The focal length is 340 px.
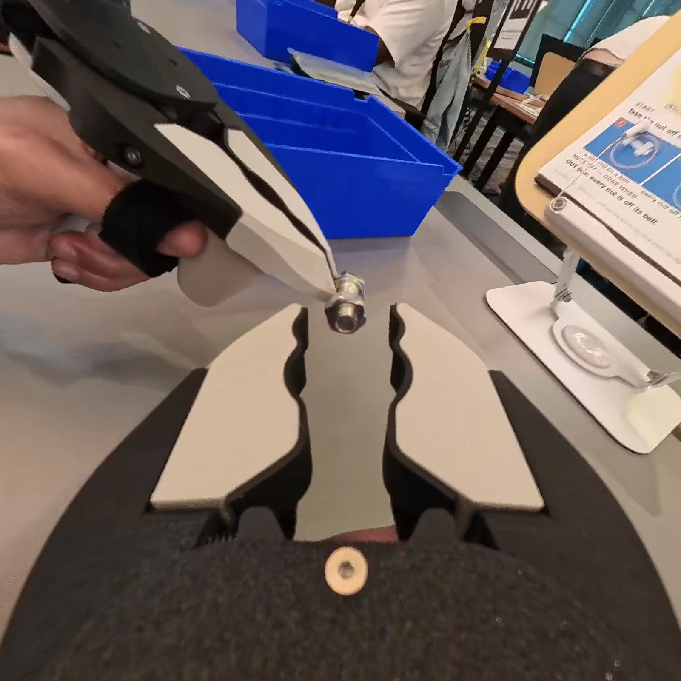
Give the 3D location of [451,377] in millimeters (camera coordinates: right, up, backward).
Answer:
(29, -10, -90)

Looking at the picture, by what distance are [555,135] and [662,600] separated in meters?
0.40

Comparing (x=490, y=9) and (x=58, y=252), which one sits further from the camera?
(x=490, y=9)

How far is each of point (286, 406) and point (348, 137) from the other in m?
0.53

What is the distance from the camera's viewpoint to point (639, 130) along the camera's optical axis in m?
0.28

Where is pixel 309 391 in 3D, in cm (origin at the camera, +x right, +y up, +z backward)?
(-2.2, -3.8, -25.5)

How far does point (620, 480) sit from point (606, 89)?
354mm

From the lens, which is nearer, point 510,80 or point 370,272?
point 370,272

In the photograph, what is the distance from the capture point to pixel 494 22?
3.566 ft

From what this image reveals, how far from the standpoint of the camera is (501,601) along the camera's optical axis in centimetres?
4.6

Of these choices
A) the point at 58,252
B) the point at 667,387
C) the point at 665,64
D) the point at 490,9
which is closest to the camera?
the point at 58,252

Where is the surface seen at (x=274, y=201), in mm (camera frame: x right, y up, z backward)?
(-31, 65, -160)

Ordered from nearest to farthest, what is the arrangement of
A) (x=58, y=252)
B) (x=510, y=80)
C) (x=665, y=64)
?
(x=58, y=252) → (x=665, y=64) → (x=510, y=80)

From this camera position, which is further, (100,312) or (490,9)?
(490,9)

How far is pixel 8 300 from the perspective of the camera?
0.759 ft

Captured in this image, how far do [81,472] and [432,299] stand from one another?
0.33 m

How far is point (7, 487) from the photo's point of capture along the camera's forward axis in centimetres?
17.0

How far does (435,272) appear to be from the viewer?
1.379 feet

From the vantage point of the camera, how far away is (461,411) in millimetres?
80

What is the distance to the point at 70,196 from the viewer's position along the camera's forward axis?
0.13m

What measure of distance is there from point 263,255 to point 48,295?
0.20m

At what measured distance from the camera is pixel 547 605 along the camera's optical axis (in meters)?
0.05

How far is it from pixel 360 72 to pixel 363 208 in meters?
0.61
